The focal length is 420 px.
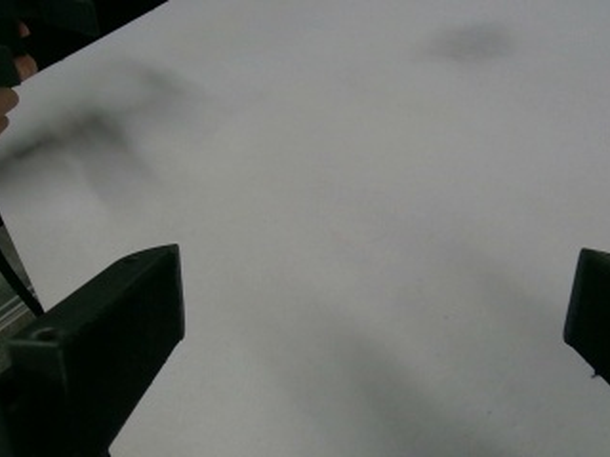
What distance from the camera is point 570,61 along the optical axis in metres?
0.260

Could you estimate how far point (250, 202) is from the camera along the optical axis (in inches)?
10.56

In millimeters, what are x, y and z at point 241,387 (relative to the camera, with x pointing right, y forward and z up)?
(-29, 194, -74)

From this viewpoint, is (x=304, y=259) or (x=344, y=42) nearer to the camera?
(x=304, y=259)

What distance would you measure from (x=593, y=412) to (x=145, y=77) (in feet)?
1.458

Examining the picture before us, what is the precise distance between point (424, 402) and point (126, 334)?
133 millimetres

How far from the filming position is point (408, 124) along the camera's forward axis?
26.9cm

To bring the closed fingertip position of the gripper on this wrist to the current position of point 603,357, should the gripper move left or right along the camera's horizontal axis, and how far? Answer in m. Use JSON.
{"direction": "right", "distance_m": 0.044}

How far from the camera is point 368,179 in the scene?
9.82 inches

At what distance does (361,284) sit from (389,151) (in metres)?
0.095

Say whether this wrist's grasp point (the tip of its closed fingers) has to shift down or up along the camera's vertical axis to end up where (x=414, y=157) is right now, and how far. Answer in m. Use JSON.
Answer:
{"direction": "up", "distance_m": 0.050}

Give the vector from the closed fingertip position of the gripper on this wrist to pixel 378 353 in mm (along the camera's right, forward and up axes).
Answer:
(17, 72, -49)

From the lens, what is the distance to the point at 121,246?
28.0cm

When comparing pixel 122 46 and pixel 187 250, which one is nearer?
pixel 187 250

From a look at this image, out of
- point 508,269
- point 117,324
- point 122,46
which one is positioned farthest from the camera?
point 122,46

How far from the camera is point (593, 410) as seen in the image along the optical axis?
146mm

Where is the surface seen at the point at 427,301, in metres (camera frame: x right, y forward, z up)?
(0.058, 0.191, -0.034)

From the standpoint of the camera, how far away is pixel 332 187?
0.254 metres

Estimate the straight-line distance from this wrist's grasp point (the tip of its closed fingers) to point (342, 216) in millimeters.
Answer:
128

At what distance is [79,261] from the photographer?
28.2cm

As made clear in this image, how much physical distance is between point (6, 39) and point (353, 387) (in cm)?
33.7

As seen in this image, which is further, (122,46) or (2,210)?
(122,46)

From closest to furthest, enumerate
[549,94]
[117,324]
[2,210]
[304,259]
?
[117,324] < [304,259] < [549,94] < [2,210]

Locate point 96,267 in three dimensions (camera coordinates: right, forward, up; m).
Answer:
(-0.133, 0.274, -0.025)

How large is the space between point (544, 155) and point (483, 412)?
0.144 m

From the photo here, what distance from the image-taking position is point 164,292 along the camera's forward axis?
8.7cm

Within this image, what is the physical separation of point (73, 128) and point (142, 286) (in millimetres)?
388
